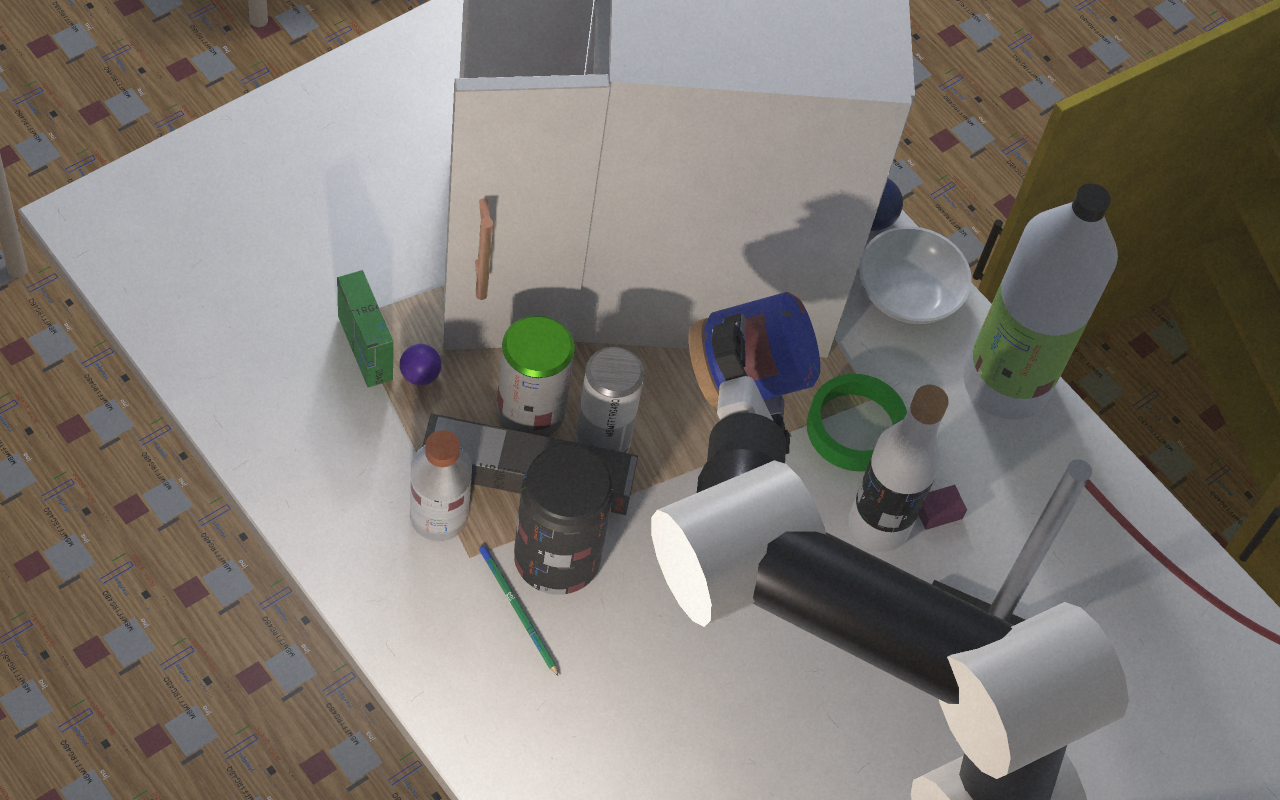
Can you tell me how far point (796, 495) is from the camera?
174.7 centimetres

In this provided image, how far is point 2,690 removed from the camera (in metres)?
2.92

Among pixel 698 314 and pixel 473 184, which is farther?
pixel 698 314

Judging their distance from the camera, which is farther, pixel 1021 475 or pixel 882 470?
pixel 1021 475

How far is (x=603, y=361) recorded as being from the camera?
2.02 metres

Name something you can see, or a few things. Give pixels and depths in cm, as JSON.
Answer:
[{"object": "ball", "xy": [420, 364], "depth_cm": 211.5}]

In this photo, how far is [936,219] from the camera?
136.08 inches

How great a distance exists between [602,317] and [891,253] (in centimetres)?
32.0

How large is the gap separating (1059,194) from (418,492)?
116.5cm

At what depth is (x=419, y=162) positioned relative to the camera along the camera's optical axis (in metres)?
2.28

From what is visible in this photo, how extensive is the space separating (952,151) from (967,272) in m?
1.32

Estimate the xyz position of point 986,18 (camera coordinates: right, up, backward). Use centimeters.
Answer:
(56.7, 62.4, -367.4)

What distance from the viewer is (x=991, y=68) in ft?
11.88

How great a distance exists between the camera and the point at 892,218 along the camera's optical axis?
2263 millimetres

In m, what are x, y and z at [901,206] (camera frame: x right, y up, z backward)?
(0.264, 0.195, -2.267)

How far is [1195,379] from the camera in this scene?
3355mm

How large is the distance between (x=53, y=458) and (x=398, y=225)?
1058 mm

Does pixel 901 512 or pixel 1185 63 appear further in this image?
pixel 1185 63
